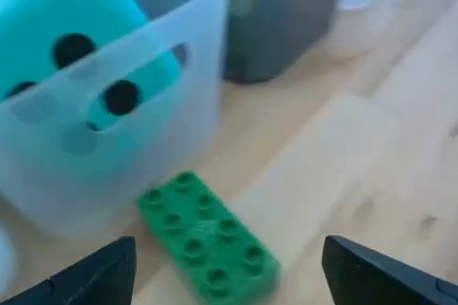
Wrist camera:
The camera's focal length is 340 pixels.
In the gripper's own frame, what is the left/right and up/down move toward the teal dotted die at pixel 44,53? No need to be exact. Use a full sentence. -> In gripper coordinates, pointing the fingers straight at the teal dotted die at pixel 44,53 calls for a shift of 0.07 meters left and 0.06 meters up.
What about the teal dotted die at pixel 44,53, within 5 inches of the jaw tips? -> yep
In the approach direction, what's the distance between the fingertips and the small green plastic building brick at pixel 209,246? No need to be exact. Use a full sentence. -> Depth-wise, along the approach, the small green plastic building brick at pixel 209,246 lies in front of the fingers by 0.02 meters.
